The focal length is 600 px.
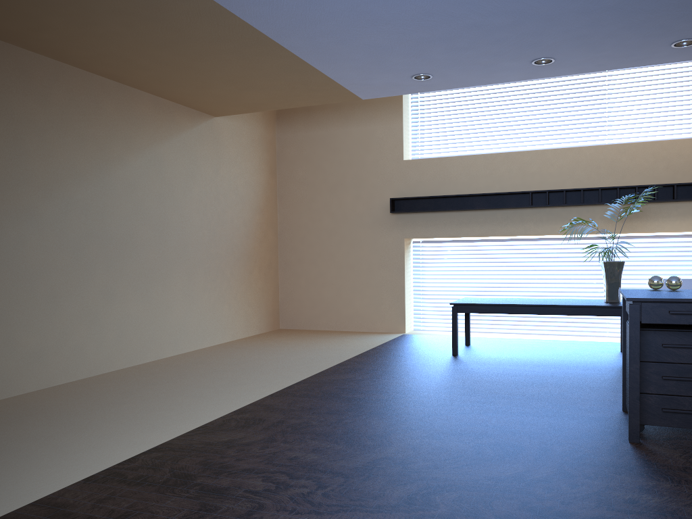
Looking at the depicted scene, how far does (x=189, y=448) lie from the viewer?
3691 millimetres

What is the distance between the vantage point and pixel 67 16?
457 cm

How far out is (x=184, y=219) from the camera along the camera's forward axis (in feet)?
24.1

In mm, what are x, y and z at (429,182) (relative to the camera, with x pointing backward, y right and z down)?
(-8605, 1199, -1329)

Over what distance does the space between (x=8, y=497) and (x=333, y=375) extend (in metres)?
3.26

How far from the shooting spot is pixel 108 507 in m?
2.83

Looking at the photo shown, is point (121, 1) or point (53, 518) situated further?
point (121, 1)

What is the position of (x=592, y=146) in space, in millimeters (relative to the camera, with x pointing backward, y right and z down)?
(-7772, 3204, -1665)

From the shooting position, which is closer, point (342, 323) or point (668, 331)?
point (668, 331)

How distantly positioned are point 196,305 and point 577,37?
5.18 meters

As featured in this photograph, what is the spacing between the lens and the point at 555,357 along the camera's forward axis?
6.66 m

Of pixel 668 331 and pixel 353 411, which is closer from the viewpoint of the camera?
pixel 668 331

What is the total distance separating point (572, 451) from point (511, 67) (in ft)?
13.2

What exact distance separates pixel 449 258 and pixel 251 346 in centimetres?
320

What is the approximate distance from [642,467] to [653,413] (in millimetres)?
674

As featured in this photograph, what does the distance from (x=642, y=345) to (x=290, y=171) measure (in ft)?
21.6

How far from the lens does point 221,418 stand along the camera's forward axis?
435 centimetres

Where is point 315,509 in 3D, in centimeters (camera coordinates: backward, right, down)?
(-278, -14, 109)

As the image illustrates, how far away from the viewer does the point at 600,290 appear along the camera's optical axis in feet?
26.7

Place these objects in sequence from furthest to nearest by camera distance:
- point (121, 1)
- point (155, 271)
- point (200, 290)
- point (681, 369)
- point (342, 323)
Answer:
point (342, 323) → point (200, 290) → point (155, 271) → point (121, 1) → point (681, 369)

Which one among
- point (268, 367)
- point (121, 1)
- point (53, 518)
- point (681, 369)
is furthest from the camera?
point (268, 367)

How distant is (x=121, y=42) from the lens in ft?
16.8

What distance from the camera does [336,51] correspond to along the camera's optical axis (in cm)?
544
